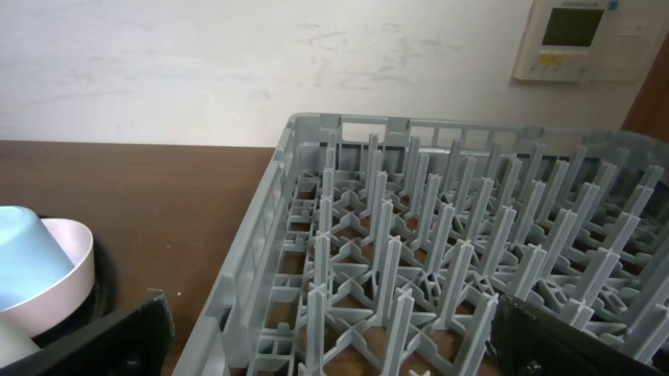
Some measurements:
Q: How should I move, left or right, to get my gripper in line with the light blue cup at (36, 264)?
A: Left
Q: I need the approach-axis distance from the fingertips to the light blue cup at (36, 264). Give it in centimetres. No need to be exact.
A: 14 cm
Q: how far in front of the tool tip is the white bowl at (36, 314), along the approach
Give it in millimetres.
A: 121 mm
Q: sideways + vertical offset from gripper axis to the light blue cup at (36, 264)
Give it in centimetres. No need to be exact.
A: 23 cm to the left; 9 cm down
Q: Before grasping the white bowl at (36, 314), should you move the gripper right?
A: No
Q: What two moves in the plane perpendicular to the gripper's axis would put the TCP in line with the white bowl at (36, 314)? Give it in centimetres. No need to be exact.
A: 23 cm to the left; 13 cm down
